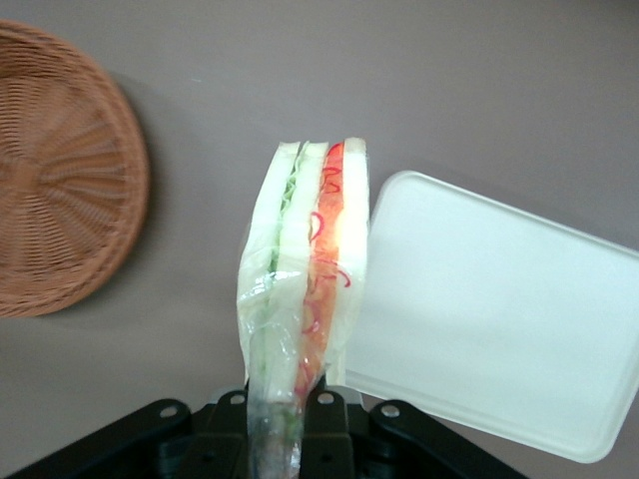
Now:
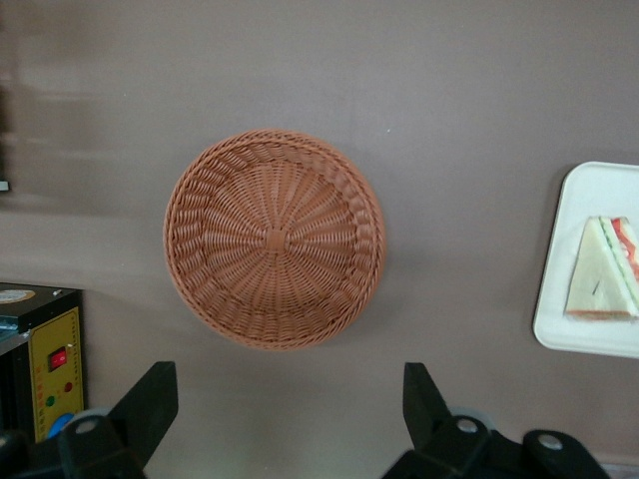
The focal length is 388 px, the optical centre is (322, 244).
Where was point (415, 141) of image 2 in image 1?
[226, 99]
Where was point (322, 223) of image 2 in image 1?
[90, 167]
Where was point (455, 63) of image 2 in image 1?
[288, 22]
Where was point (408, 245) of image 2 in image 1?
[195, 222]
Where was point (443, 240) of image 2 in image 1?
[238, 226]
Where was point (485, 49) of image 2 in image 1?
[324, 15]
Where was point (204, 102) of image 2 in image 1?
out of view
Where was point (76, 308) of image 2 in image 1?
out of view
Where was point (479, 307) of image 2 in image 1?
hidden
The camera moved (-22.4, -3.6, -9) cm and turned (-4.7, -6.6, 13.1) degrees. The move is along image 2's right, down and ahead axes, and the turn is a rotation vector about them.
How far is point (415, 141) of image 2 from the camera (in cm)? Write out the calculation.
In image 1: (226, 99)
Lens distortion: small
With the camera's turn undone = (226, 99) rotated by (4.7, 6.6, -13.1) degrees = (236, 87)
Shift in x = 236 - 415 = -179 px
Pixels from centre = 236 - 322 = -86 px
Depth = (focal length * move right - pixels from centre * move ahead) / shift = (388 * (-22.4) - (-86) * (-9)) / (-179) = (-8691.2 - 774) / (-179) = -9465.2 / (-179) = 52.9 cm
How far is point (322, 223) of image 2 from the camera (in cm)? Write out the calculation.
In image 1: (90, 167)
Lens distortion: small
With the camera's turn undone = (90, 167) rotated by (4.7, 6.6, -13.1) degrees = (130, 187)
Shift in x = 130 - 322 = -192 px
Pixels from centre = 130 - 322 = -192 px
Depth = (focal length * move right - pixels from centre * move ahead) / shift = (388 * (-22.4) - (-192) * (-9)) / (-192) = (-8691.2 - 1728) / (-192) = -10419.2 / (-192) = 54.3 cm
